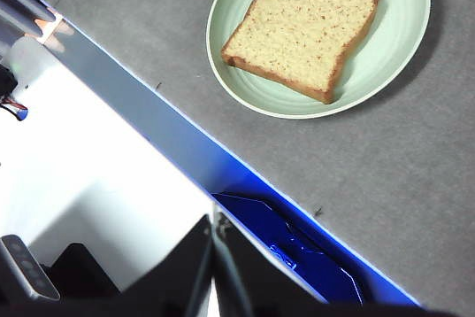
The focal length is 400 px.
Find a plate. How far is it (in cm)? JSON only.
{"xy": [407, 34], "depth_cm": 33.4}
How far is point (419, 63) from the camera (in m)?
0.332
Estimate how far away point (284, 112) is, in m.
0.352
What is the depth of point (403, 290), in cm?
29.6
